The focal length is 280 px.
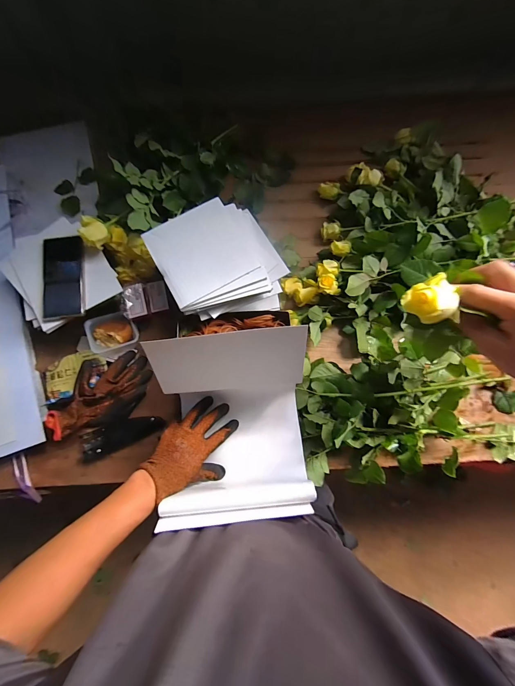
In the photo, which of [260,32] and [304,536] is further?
[260,32]

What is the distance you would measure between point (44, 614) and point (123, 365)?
1.168 ft

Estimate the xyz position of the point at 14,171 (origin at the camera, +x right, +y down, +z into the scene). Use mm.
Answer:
(-577, -408, 620)

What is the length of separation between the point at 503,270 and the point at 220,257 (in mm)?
380

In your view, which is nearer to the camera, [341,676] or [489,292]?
[341,676]

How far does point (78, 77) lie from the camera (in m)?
0.59

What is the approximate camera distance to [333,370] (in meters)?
0.55

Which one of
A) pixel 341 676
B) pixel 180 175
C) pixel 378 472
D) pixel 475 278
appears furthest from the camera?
pixel 180 175

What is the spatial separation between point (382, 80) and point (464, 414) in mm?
949

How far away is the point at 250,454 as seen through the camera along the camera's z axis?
49.7 cm

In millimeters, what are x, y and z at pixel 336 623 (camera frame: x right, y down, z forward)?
(65, 235, 245)

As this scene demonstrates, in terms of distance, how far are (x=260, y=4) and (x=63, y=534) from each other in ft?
3.33

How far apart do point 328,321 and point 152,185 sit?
17.42 inches

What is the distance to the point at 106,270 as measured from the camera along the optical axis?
0.55m

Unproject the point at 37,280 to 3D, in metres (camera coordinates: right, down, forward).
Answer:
(-0.416, -0.119, 0.500)

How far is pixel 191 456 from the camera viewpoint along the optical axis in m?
0.43

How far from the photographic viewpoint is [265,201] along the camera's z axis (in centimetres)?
66.0

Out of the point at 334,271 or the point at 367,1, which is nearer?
the point at 334,271

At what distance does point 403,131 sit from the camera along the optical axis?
685mm

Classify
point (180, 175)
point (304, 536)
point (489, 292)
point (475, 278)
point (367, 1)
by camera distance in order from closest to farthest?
point (489, 292) → point (475, 278) → point (304, 536) → point (180, 175) → point (367, 1)

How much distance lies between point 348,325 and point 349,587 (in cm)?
43.9

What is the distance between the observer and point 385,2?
691mm

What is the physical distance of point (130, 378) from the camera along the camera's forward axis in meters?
0.55
